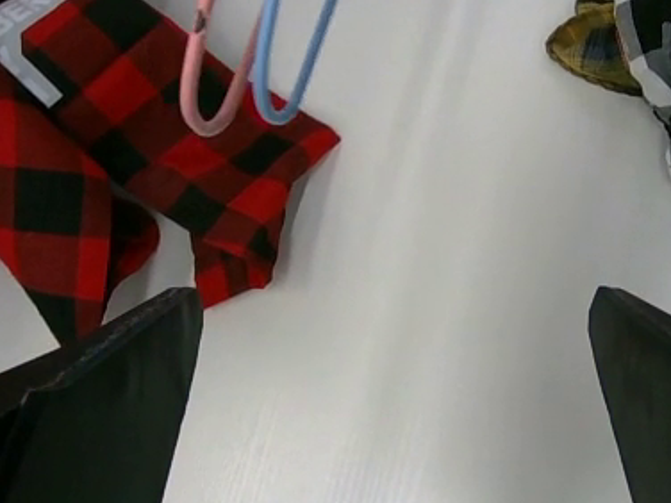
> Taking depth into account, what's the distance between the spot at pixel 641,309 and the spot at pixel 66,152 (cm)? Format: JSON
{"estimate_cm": 39.7}
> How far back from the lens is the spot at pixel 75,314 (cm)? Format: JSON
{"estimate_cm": 45.8}
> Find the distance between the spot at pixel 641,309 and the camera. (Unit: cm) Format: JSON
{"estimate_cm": 12.2}
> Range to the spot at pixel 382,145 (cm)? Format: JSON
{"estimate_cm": 50.5}
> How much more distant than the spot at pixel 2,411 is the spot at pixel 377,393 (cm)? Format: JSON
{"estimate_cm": 37.1}
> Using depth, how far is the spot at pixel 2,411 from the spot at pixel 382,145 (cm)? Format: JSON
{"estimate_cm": 43.4}
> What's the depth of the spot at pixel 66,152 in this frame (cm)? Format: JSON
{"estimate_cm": 44.4}
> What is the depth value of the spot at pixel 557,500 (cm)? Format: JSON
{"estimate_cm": 41.7}
